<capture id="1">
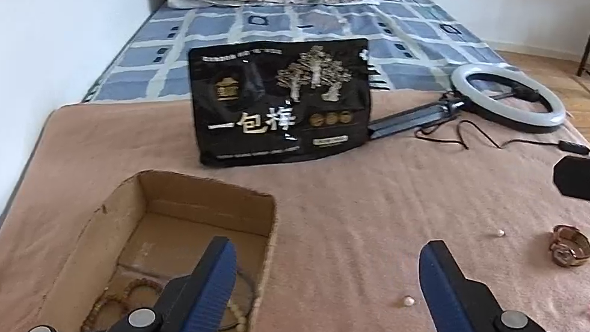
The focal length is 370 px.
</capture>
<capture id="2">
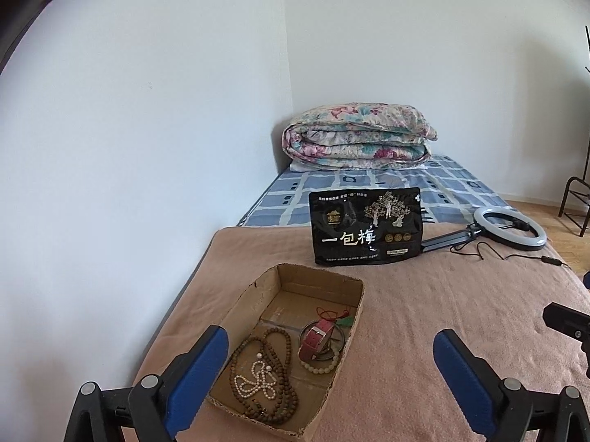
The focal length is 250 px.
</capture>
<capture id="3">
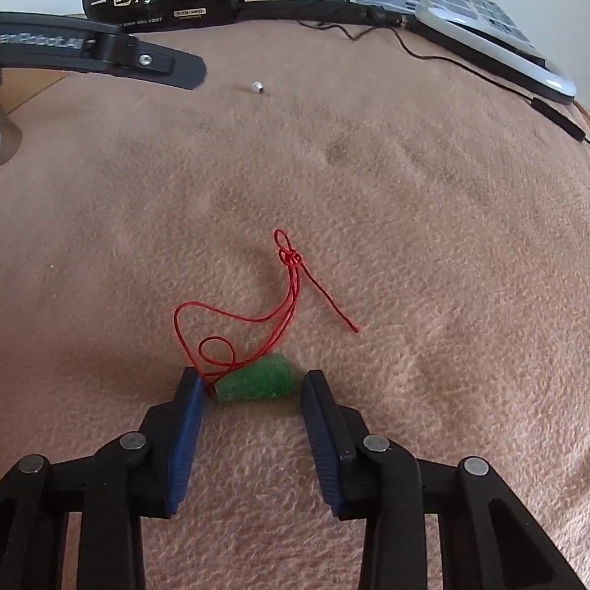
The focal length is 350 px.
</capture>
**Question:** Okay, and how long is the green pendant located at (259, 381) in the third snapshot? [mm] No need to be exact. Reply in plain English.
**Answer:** It comes to about 29 millimeters.

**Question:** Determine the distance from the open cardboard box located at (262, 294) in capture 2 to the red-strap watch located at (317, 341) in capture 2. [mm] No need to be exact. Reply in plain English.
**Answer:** Looks like 156 millimeters.

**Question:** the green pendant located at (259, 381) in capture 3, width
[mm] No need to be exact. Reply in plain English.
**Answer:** Probably around 14 millimeters.

